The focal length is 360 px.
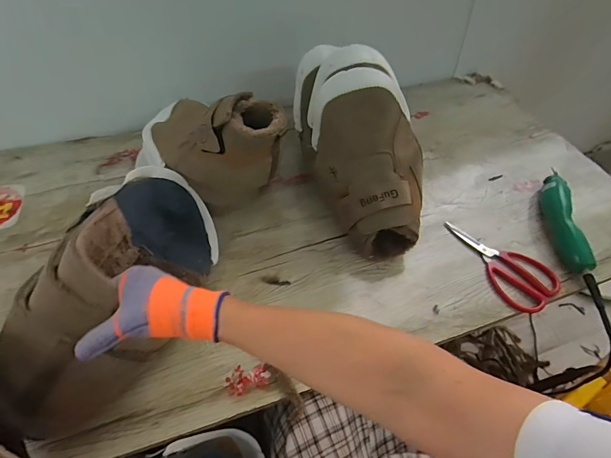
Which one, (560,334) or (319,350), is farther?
(560,334)

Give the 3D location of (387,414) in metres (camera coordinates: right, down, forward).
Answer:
(0.067, 0.151, 0.296)

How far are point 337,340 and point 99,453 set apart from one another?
0.300m

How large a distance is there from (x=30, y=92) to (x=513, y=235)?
0.925m

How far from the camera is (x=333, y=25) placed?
940 mm

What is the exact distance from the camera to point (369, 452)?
501 mm

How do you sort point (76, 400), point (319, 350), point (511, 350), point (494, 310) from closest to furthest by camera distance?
point (319, 350) → point (76, 400) → point (494, 310) → point (511, 350)

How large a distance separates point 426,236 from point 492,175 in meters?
0.235

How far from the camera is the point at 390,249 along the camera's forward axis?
1.932 ft

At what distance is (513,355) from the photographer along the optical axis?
1.009 meters

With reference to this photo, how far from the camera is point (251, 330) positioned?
345mm

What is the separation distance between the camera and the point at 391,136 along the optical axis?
540 mm

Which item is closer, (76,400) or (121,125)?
(76,400)

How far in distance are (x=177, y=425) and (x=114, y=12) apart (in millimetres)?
731

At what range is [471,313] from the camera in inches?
21.07

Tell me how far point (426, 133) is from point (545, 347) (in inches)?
29.68

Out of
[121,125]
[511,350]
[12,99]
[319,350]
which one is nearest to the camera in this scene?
[319,350]

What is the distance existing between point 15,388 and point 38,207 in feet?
1.303

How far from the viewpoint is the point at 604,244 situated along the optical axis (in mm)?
615

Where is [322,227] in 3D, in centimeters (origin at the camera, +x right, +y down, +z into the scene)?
(3.0, -0.3, 62.7)

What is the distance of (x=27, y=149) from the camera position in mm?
714

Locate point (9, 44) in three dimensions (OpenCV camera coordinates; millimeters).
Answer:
(-520, -324, 640)

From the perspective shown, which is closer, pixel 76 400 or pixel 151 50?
pixel 76 400
